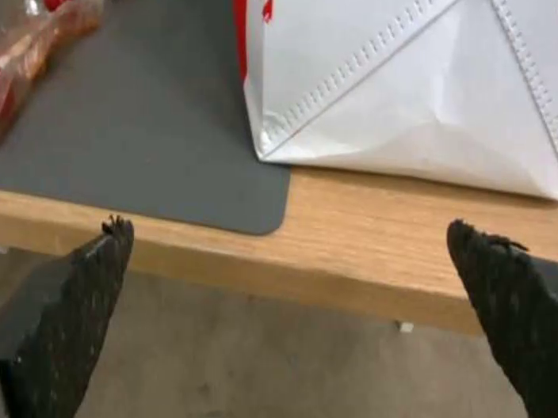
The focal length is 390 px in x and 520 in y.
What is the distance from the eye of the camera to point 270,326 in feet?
3.201

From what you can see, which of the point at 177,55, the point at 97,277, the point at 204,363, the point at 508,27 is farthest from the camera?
the point at 204,363

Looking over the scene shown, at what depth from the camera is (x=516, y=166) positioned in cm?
23.5

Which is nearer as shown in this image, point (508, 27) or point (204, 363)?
point (508, 27)

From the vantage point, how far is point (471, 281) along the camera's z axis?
0.113m

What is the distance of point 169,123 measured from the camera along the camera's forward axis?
0.282 m

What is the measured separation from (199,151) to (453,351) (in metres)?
0.924

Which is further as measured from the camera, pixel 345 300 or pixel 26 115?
pixel 26 115

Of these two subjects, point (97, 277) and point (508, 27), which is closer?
point (97, 277)

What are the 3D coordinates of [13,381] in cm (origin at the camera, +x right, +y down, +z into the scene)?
(-5.1, 2.5, 7.0)

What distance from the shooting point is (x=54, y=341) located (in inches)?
3.27

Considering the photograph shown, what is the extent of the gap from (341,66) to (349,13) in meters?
0.022

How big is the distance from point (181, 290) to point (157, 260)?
0.856m

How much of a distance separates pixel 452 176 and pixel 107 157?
0.225m

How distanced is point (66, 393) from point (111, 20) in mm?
369

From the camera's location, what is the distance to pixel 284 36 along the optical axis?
22.0 centimetres

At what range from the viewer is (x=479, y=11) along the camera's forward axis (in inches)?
7.82

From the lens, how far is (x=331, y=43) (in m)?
0.217

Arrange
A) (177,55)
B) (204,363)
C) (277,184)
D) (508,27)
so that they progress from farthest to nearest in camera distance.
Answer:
(204,363) > (177,55) > (277,184) > (508,27)

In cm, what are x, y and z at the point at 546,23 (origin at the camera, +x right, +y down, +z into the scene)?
(13.1, -6.8, 19.8)

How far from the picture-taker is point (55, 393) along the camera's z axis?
0.081m

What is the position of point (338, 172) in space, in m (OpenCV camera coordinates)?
(0.039, -0.018, 0.258)

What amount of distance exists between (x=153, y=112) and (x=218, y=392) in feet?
2.217
